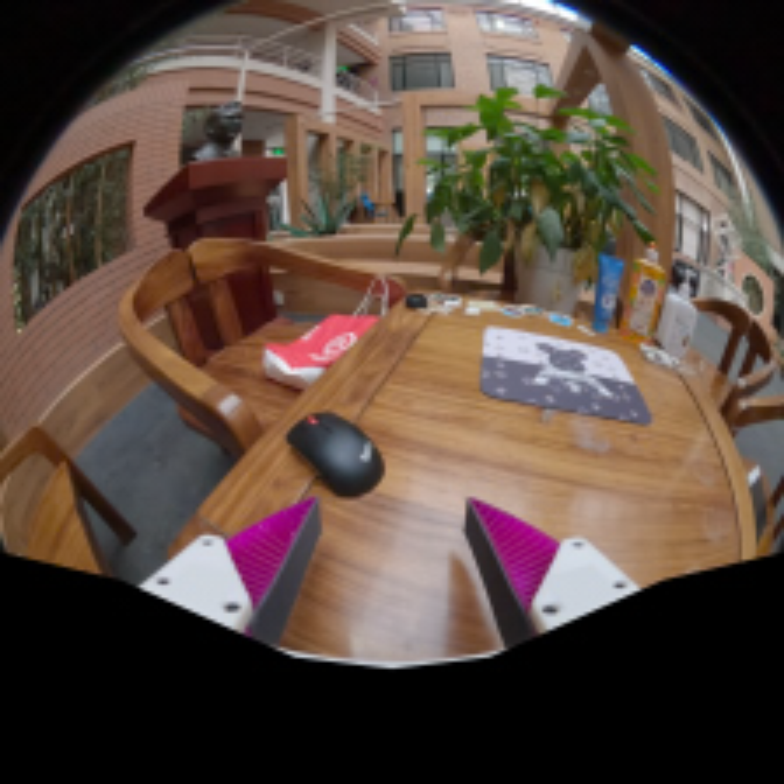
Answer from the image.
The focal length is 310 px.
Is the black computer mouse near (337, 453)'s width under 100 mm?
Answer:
Yes.
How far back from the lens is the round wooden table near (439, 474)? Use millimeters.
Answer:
260 mm, roughly.
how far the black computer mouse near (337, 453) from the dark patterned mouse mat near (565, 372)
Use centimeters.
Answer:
Estimated: 32.9 cm.
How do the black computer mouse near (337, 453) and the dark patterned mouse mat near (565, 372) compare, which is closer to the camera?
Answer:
That's the black computer mouse.
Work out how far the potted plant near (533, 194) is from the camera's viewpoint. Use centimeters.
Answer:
It's roughly 72.6 cm from the lens.
